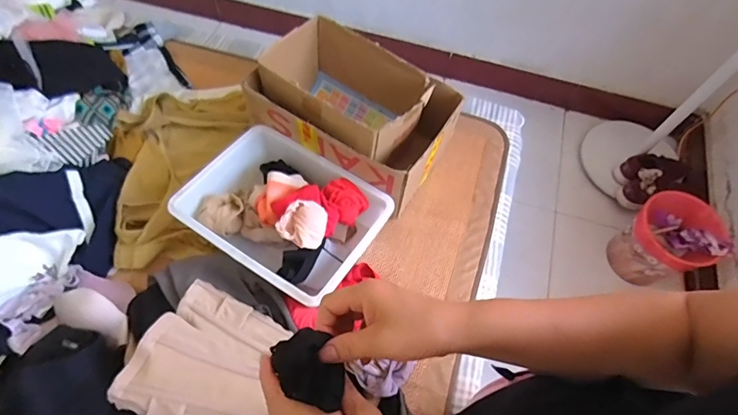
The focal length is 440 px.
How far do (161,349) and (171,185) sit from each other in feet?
1.316

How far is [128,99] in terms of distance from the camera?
1065 mm

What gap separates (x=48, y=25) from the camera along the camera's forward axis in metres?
0.993

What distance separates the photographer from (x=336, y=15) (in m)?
1.692

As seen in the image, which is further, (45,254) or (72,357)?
(45,254)

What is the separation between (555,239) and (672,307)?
130.0 centimetres

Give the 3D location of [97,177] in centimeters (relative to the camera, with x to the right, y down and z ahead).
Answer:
(-56.5, -6.2, 90.7)

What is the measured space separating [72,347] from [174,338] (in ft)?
0.687

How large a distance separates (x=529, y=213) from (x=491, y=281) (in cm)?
69.7

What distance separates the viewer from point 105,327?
0.771 meters

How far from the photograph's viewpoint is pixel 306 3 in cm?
167.6

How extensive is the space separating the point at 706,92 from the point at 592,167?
38.9 cm

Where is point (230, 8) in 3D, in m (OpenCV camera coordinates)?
(-0.567, -0.816, 1.780)

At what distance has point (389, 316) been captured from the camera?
345 millimetres

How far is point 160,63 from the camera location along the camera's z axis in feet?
3.704

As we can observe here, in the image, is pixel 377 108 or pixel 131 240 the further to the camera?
pixel 377 108

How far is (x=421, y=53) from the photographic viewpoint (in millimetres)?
1696

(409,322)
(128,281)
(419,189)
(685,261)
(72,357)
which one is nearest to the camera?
(409,322)

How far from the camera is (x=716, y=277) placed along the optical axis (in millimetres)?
1266

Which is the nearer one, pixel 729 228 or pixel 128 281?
pixel 128 281

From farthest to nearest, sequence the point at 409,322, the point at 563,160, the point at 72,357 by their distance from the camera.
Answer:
1. the point at 563,160
2. the point at 72,357
3. the point at 409,322

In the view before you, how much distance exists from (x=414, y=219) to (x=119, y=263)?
0.620 m

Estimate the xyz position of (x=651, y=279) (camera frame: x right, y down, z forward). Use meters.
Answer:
(0.847, 0.217, 1.306)
